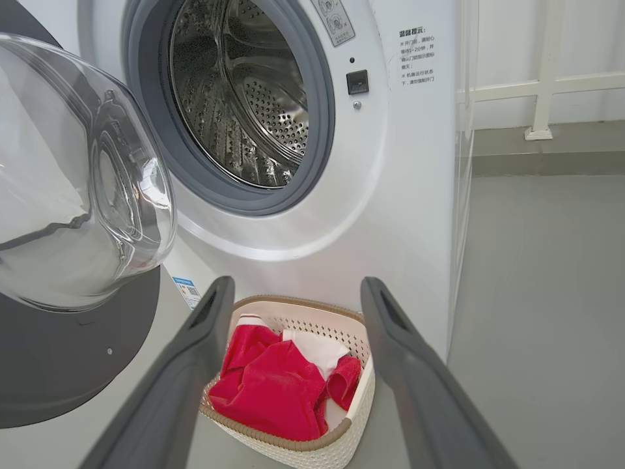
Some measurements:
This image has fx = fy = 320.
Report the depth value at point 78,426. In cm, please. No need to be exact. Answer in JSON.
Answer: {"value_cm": 59}
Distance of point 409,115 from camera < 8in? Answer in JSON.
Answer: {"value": false}
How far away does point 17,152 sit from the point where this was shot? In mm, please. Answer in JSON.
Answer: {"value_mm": 243}
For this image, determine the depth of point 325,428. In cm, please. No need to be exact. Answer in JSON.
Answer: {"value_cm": 46}
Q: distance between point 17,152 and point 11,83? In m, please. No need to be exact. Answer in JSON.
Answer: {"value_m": 0.06}
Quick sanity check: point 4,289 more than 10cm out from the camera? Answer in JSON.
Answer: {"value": true}
